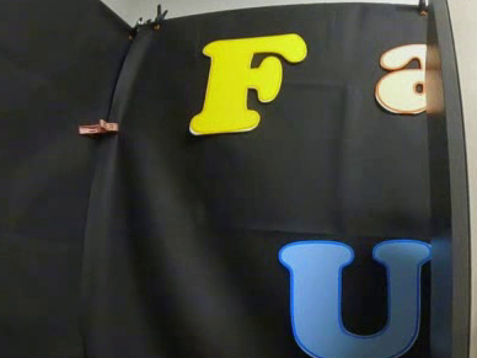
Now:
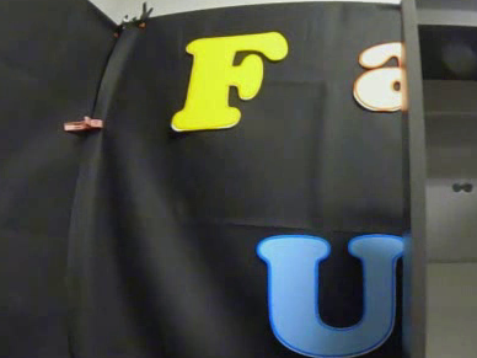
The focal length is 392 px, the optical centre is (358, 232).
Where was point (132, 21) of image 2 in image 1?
[146, 23]
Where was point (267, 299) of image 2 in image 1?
[289, 307]
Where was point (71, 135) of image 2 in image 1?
[86, 139]
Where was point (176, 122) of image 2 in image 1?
[194, 125]
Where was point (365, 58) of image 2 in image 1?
[386, 60]
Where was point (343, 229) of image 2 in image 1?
[367, 234]
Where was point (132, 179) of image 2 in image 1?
[149, 183]
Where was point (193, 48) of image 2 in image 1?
[210, 50]
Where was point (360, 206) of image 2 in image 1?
[384, 210]
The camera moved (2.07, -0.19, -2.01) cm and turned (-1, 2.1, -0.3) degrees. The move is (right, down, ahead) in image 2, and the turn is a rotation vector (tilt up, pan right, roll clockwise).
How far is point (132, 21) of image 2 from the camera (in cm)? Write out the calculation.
Match in image 1: (146, 23)
Lens distortion: too large to triangulate
Depth by eye ≈ 86.0 cm
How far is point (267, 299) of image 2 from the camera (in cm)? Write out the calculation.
Match in image 1: (289, 307)
Lens distortion: too large to triangulate
Depth by eye ≈ 81.1 cm
